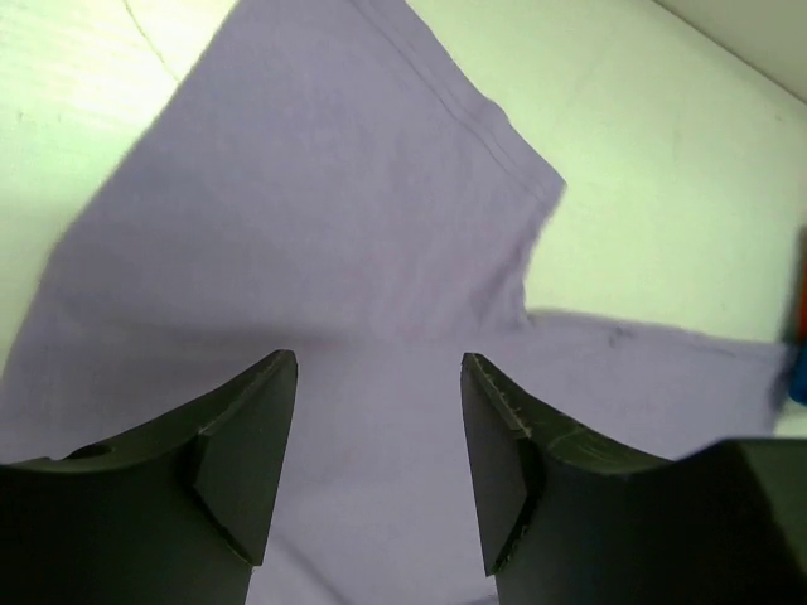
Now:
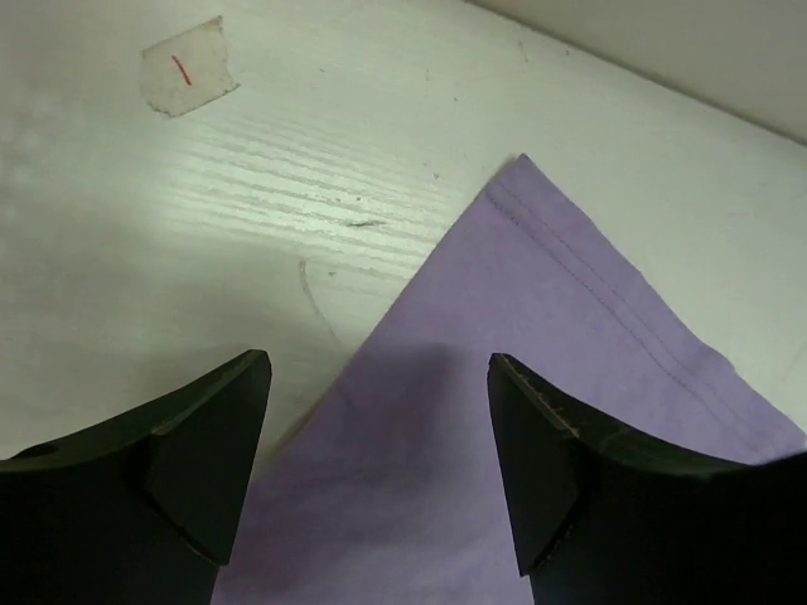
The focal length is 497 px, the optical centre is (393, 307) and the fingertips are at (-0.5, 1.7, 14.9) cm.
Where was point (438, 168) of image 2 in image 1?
out of view
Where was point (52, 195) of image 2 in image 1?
out of view
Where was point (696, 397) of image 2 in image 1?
[482, 143]
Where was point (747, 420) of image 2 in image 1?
[520, 165]
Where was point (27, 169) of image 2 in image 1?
out of view
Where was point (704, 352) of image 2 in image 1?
[485, 103]
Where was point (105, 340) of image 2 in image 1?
out of view
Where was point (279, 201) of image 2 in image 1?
out of view
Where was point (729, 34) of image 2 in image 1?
out of view
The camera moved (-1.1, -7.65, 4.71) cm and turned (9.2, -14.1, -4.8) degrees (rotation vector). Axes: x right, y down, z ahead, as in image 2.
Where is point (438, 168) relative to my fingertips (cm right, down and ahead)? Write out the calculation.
In image 1: out of view, so can't triangulate
Estimated depth ~ 17.1 cm
Right of the camera = (x - centre x) * depth / focal length = (438 - 393) * 17.1 / 497 = 1.5 cm
Down from the camera = (y - centre y) * depth / focal length = (168 - 307) * 17.1 / 497 = -4.8 cm
Offset = (right, down, depth) - fingertips = (1.5, -4.8, 17.1) - (-0.5, 1.7, 14.9) = (2.0, -6.5, 2.2) cm
Between the fingers? no
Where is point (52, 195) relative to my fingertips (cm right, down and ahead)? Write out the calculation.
In image 1: out of view, so can't triangulate
Estimated depth ~ 14.4 cm
Right of the camera = (x - centre x) * depth / focal length = (52 - 393) * 14.4 / 497 = -9.9 cm
Down from the camera = (y - centre y) * depth / focal length = (195 - 307) * 14.4 / 497 = -3.2 cm
Offset = (right, down, depth) - fingertips = (-9.9, -3.2, 14.4) - (-0.5, 1.7, 14.9) = (-9.4, -4.9, -0.5) cm
Between the fingers? no
